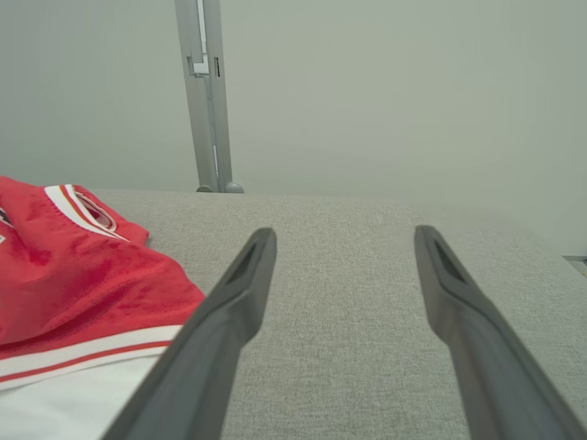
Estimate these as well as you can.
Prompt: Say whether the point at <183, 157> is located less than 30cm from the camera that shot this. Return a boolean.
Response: False

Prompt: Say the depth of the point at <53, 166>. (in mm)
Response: Approximately 738mm

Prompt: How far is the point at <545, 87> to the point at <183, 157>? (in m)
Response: Approximately 0.743m

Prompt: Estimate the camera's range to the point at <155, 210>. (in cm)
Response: Approximately 41.5cm

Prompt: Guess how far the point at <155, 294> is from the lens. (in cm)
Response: Approximately 24.5cm

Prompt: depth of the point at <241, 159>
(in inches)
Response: Approximately 28.9in

